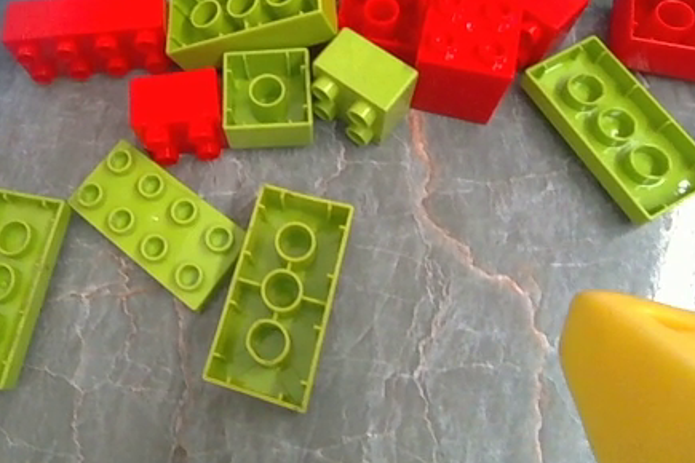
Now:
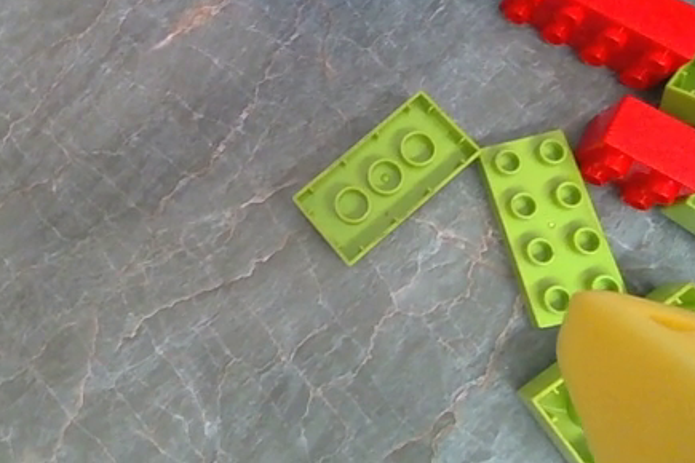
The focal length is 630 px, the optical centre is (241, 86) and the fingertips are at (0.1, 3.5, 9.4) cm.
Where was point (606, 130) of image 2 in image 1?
[132, 116]
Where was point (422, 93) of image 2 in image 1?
out of view
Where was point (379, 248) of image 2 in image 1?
[36, 349]
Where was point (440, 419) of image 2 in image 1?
[173, 459]
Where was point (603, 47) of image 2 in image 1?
[113, 57]
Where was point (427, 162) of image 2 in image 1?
[26, 242]
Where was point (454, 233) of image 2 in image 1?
[95, 285]
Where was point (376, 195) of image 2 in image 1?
out of view
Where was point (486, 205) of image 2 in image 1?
[107, 242]
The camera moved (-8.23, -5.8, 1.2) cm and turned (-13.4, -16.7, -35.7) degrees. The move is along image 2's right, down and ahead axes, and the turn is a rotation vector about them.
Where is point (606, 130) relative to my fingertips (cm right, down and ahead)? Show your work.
Match in image 1: (132, 116)
Lens distortion: small
Corrected for the turn = (132, 116) rotated by (13.4, 16.7, 35.7) degrees = (354, -38)
Disparity in x = 354 − 606 = -252 px
Pixels from centre = 354 − 241 = 113 px
Depth = (focal length × move right − pixels from centre × move ahead) ÷ disparity = (630 × (-8.23) − 113 × 1.2) ÷ (-252) = (-5184.9 − 135.6) ÷ (-252) = -5320.5 ÷ (-252) = 21.1 cm
Right of the camera = (x − centre x) × depth ÷ focal length = (606 − 241) × 21.1 ÷ 630 = 12.2 cm
Down from the camera = (y − centre y) × depth ÷ focal length = (130 − 86) × 21.1 ÷ 630 = 1.5 cm
Offset = (right, down, depth) − fingertips = (12.2, 1.5, 21.1) − (0.1, 3.5, 9.4) = (12.1, -2.0, 11.7) cm
Between the fingers? no
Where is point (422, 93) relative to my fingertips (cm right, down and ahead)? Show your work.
Match in image 1: out of view, so can't triangulate
Depth ≈ 23.5 cm
Right of the camera = (x − centre x) × depth ÷ focal length = (422 − 241) × 23.5 ÷ 630 = 6.8 cm
Down from the camera = (y − centre y) × depth ÷ focal length = (93 − 86) × 23.5 ÷ 630 = 0.3 cm
Offset = (right, down, depth) − fingertips = (6.8, 0.3, 23.5) − (0.1, 3.5, 9.4) = (6.7, -3.2, 14.1) cm
Between the fingers? no
